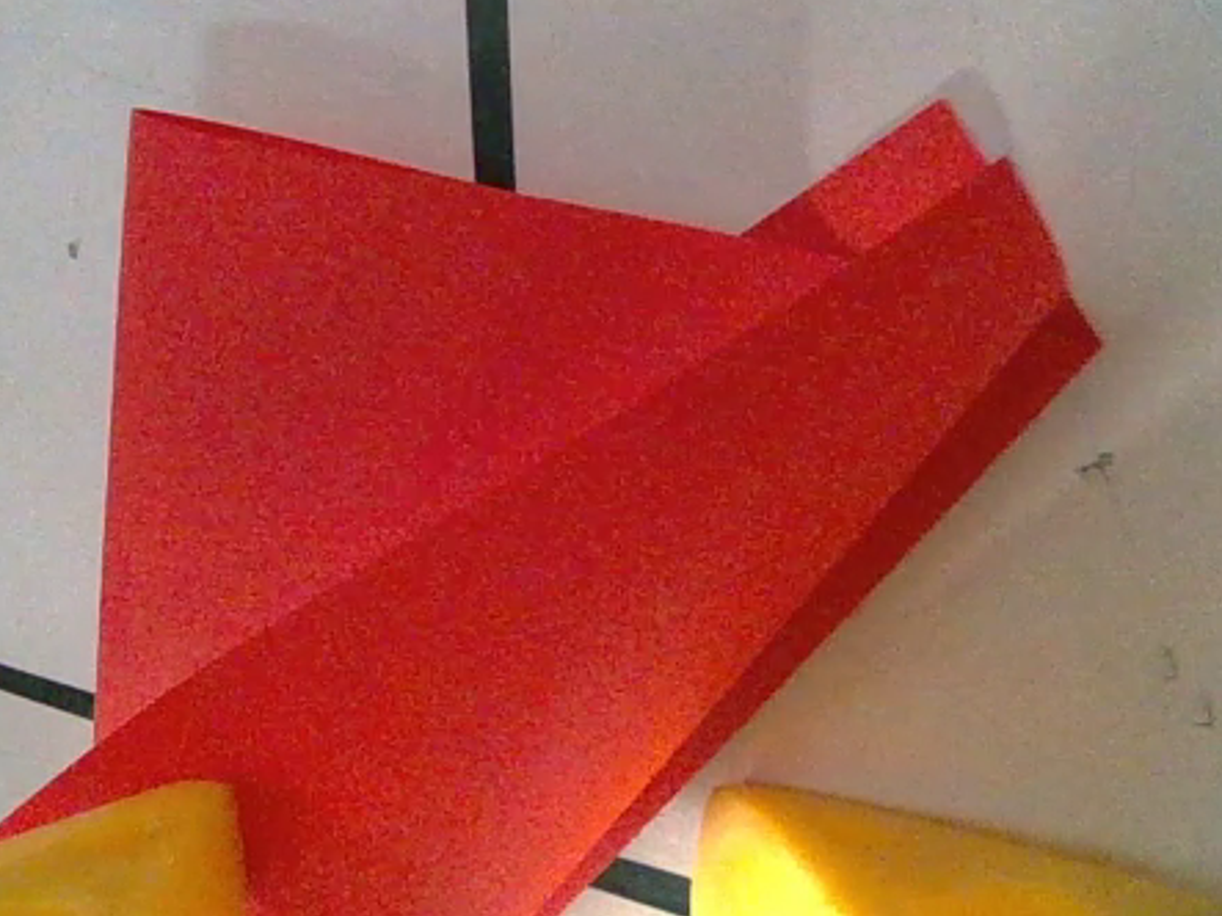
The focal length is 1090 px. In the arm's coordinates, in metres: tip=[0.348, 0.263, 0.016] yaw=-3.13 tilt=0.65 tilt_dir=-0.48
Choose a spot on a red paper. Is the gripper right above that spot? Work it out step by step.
Red paper: pixel (511, 586)
Going straight down, the gripper lands at: (478, 833)
Error right in the image ≈ 0.006 m
Error up in the image ≈ 0.025 m
Image right, in the arm's axes = (cos(yaw), sin(yaw)) = (cos(-3.13), sin(-3.13)) = (-1.000, -0.012)
Image up, in the arm's axes = (-sin(yaw), cos(yaw)) = (0.012, -1.000)
Move = error right × image right + error up × image up = 0.006 × (-1.000, -0.012) + 0.025 × (0.012, -1.000) = (-0.006, -0.025) m
Target = tip + move = (0.348, 0.263) + (-0.006, -0.025) = (0.342, 0.238) m
Distance to move = √((-0.006)² + (-0.025)²) = 0.026 m
Lined up (within 0.02 m)? 0.026 ≥ 0.02, so no
